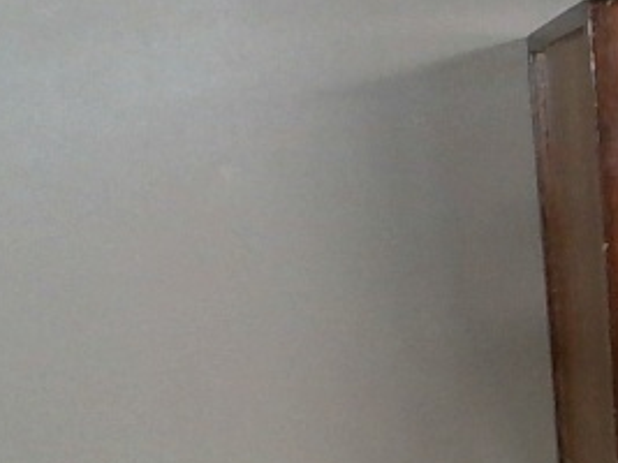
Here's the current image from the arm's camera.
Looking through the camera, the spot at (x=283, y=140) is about 63.7 cm away.
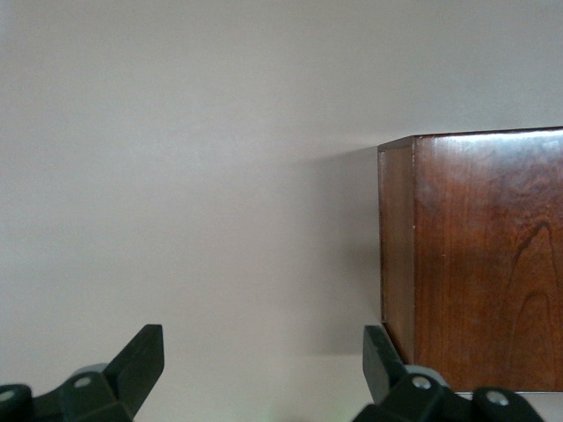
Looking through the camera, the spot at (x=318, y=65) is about 61.1 cm away.
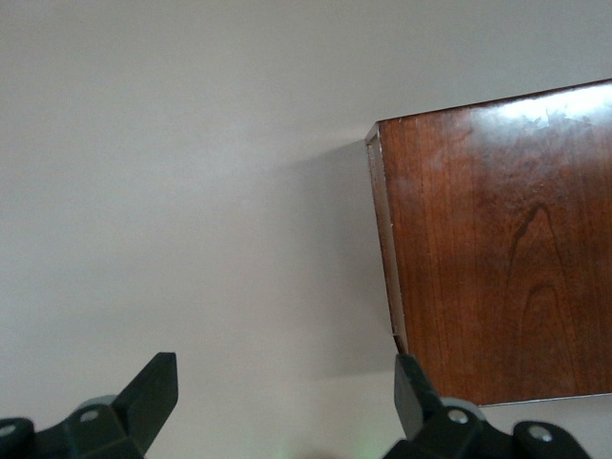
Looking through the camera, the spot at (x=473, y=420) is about 10.3 cm away.
